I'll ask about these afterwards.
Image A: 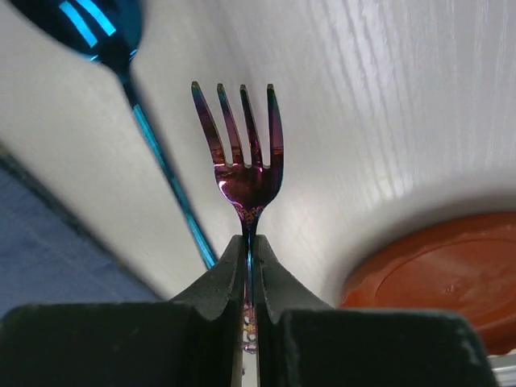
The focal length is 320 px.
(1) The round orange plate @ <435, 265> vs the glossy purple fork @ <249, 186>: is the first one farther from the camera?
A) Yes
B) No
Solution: A)
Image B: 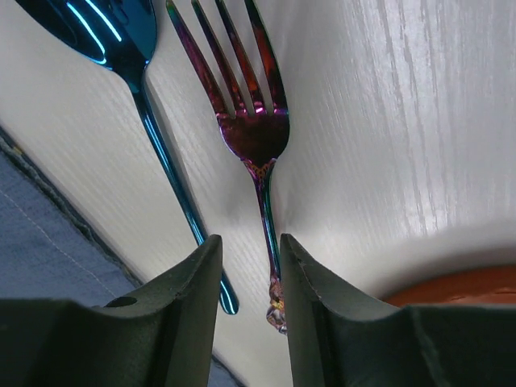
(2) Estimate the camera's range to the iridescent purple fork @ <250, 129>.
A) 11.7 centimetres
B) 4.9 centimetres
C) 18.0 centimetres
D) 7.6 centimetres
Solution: A)
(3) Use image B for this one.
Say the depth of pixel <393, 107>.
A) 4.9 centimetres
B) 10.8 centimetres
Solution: B)
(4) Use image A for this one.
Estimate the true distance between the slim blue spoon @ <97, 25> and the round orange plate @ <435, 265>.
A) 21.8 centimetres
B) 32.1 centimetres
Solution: A)
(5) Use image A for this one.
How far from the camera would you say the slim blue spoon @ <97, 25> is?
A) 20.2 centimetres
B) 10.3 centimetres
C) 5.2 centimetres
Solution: B)
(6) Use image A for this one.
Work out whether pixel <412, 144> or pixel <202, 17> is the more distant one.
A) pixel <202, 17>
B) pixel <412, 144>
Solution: B)
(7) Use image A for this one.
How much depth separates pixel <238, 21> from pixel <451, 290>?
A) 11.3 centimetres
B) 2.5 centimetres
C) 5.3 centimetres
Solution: A)
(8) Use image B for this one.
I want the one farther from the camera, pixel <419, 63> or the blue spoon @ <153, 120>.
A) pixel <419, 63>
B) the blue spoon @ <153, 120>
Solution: B)
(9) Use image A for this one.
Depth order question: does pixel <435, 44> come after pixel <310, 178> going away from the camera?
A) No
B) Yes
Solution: A)
